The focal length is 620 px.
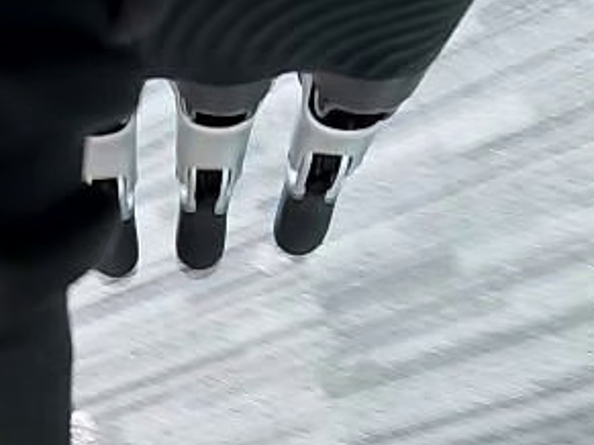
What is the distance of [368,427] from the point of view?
0.513 meters

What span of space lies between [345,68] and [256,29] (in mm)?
24

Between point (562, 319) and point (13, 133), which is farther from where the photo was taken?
point (562, 319)

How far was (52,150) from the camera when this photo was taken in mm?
56

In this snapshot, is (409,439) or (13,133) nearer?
(13,133)

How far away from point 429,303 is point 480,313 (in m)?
0.037

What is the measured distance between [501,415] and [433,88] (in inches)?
10.96

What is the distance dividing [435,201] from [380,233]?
0.164 ft

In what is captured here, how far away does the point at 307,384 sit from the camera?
1.740 feet

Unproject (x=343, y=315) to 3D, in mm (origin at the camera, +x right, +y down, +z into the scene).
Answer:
(39, 80, 545)

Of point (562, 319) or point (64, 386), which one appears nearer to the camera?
point (64, 386)

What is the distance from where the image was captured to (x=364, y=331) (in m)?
0.538

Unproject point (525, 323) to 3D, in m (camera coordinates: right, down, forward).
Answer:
(0.171, 0.081, 0.525)

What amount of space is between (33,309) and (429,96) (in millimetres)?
565

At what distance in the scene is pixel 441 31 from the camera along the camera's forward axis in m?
0.108

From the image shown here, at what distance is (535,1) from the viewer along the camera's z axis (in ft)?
1.976

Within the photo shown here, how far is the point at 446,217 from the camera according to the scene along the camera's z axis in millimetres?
558

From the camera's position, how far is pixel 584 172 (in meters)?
0.553

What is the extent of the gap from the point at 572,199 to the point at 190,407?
349 millimetres

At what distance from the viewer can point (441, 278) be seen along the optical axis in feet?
1.781

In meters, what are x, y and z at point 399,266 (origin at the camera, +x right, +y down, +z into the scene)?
(0.082, 0.039, 0.551)
